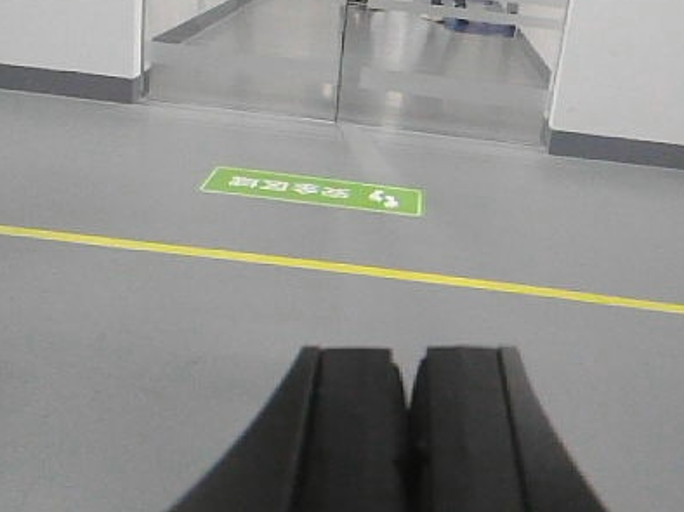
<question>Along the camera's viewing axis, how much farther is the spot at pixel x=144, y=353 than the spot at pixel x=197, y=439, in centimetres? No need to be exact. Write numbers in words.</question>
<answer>twenty-six centimetres</answer>
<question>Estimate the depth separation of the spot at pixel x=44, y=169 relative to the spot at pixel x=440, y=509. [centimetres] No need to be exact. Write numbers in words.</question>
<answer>two hundred eighty-two centimetres</answer>
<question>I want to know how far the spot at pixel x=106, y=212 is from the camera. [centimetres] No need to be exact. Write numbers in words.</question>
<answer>two hundred sixty-two centimetres</answer>
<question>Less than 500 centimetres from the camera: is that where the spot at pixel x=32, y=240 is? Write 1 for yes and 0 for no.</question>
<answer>1</answer>
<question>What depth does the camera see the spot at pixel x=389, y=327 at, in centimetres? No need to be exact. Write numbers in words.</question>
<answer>two hundred nine centimetres</answer>
